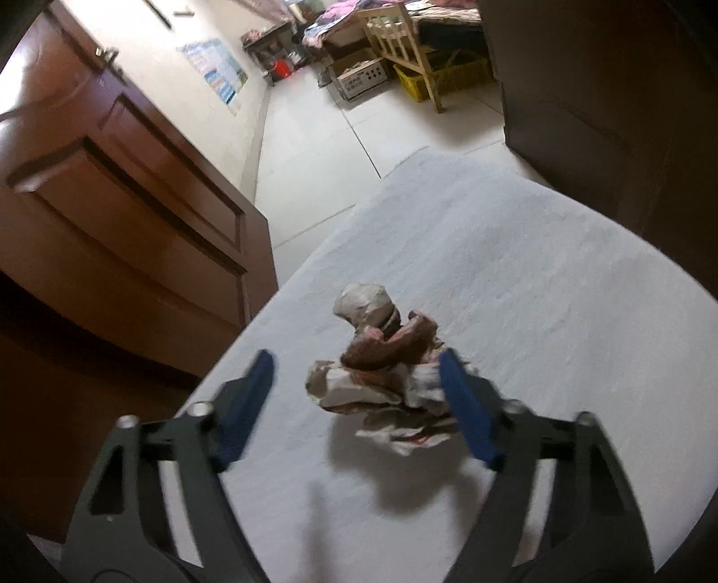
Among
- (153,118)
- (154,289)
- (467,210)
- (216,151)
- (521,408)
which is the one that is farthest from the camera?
(216,151)

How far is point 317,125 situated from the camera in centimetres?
139.7

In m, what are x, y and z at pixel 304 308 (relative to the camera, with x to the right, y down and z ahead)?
(-0.039, 0.021, 0.205)

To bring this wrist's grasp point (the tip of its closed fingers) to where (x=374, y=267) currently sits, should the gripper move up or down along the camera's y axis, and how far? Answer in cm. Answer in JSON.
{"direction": "up", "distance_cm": 4.6}

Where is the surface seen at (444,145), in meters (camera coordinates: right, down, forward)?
(0.322, -0.495, 0.883)

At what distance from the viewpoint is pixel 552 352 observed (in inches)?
4.73

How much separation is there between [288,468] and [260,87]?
3.175 m

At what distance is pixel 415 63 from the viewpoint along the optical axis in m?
0.889

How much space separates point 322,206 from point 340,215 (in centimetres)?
11.1

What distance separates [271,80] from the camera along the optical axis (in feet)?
8.684

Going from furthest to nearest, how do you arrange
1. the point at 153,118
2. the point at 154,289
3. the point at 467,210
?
the point at 153,118, the point at 154,289, the point at 467,210

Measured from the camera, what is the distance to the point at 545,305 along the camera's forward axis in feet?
0.438

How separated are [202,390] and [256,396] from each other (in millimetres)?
176

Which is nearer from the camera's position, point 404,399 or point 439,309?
point 404,399

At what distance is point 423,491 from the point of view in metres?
0.114

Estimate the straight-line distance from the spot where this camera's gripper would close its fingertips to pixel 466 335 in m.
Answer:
0.065

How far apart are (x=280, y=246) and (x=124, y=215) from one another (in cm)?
63.2

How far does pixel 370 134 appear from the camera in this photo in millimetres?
1112

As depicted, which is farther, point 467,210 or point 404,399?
point 467,210

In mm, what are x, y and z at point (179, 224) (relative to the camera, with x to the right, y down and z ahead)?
(-410, -131, 532)

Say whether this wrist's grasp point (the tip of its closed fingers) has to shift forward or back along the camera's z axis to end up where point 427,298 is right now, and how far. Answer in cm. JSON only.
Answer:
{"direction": "forward", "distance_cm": 3.9}

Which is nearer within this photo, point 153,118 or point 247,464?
point 247,464

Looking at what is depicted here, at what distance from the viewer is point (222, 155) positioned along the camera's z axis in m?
1.110

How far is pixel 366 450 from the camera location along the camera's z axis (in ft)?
0.454

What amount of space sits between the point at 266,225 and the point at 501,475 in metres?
1.100

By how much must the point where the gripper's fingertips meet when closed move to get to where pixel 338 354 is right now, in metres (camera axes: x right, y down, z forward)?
(-0.013, 0.012, 0.046)

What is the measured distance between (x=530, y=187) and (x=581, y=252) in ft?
0.217
